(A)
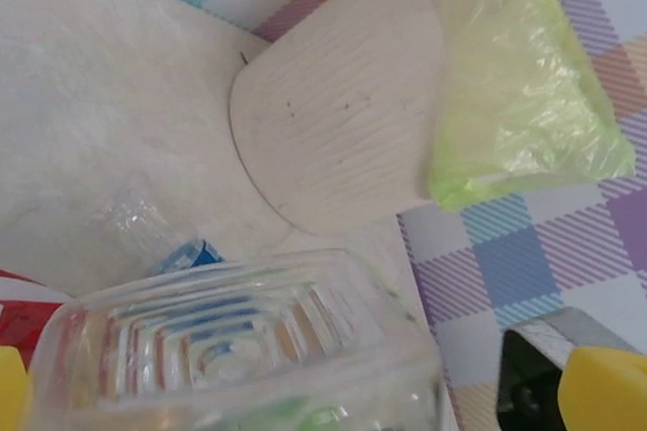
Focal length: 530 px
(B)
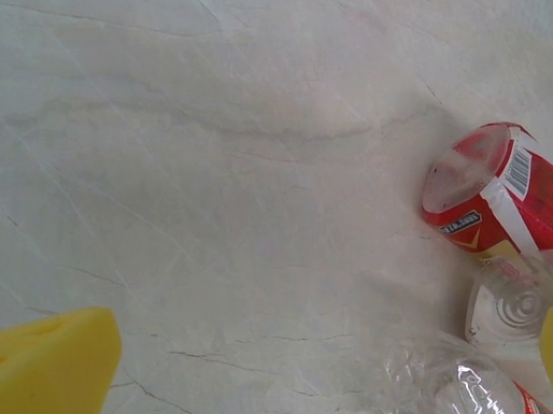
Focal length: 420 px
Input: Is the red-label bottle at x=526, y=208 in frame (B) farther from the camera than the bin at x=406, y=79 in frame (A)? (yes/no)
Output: No.
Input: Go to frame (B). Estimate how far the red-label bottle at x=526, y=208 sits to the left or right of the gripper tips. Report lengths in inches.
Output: Right by 4.1 in.
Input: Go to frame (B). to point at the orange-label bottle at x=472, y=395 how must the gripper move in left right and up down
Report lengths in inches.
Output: Right by 2.4 in, then down by 3.5 in.
